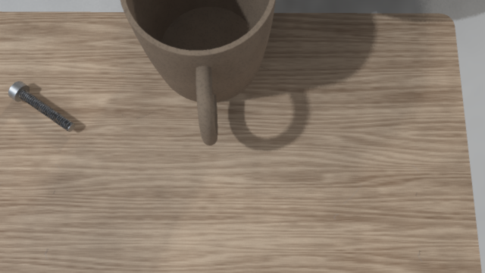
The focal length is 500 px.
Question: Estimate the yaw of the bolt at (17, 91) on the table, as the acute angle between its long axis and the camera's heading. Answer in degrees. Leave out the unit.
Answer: 56

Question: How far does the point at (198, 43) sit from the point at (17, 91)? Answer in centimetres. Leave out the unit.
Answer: 14.5

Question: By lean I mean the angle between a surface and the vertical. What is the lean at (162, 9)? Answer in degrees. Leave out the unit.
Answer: 5

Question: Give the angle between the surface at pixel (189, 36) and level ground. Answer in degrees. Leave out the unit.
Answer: 0

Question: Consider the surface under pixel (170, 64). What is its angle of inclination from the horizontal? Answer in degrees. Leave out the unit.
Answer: 89

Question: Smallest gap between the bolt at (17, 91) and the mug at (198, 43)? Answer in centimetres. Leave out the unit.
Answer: 7.6

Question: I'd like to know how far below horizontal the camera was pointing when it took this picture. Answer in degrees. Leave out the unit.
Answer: 76

